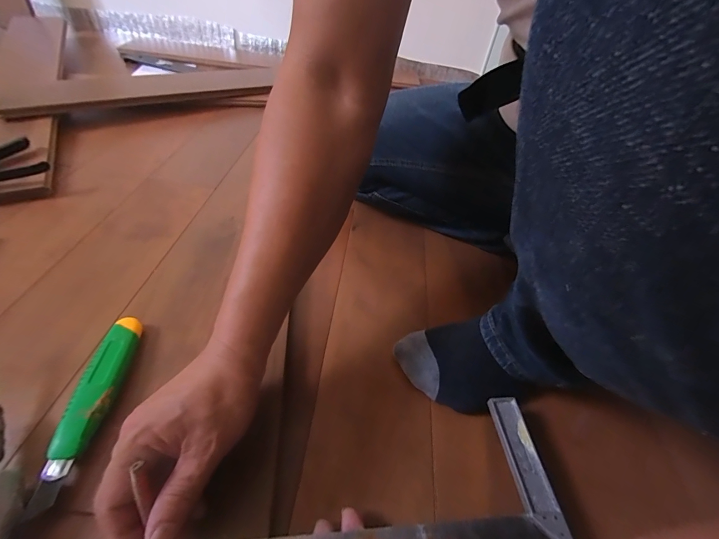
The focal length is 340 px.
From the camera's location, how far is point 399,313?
44.9 centimetres

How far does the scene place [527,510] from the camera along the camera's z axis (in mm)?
286

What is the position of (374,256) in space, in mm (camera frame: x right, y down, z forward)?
(24, -21, 516)

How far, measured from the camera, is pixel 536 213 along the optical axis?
0.913ft

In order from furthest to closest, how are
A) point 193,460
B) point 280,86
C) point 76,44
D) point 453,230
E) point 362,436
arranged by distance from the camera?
point 76,44 > point 453,230 > point 362,436 > point 280,86 > point 193,460

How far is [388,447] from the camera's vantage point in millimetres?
329

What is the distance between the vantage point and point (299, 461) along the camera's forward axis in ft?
1.038

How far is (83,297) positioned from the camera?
41.9 cm

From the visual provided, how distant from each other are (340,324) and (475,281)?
20.4 cm

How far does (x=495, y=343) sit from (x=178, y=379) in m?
0.295

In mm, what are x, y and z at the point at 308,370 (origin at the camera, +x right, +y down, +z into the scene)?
(-56, 111, 374)

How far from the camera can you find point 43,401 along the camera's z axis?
1.075 ft

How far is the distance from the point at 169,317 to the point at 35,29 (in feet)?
4.276

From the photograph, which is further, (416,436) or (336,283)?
(336,283)

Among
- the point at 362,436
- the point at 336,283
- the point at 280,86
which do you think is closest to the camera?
the point at 280,86

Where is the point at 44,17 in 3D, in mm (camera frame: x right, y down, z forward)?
(-1044, -839, 1092)

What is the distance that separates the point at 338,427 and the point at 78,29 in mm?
1598

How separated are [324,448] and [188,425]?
0.464 feet

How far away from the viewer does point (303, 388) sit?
0.359 meters

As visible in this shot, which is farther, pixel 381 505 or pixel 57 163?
pixel 57 163

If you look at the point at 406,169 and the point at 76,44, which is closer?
the point at 406,169

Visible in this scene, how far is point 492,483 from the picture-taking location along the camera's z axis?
1.065 feet

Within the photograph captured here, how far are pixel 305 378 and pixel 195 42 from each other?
4.364 feet
